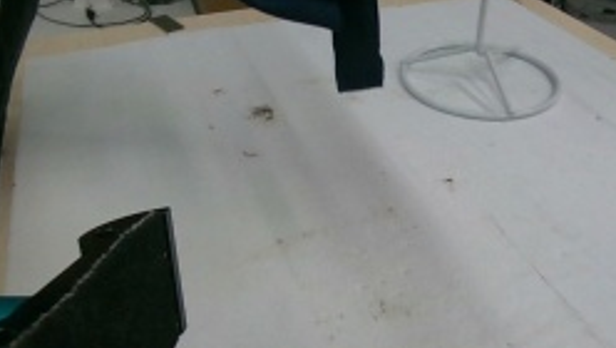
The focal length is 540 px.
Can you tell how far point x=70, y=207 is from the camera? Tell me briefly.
Roughly 0.346 m.
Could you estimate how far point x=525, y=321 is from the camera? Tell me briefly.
I'd estimate 0.253 m.
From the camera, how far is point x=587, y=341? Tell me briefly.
It's roughly 0.241 m from the lens.
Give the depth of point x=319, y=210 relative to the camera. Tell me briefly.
About 0.332 m.
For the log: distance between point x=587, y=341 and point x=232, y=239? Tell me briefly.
Around 0.196 m.
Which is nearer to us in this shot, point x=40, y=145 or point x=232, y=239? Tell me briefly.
The nearer one is point x=232, y=239.
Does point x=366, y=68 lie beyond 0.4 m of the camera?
nope
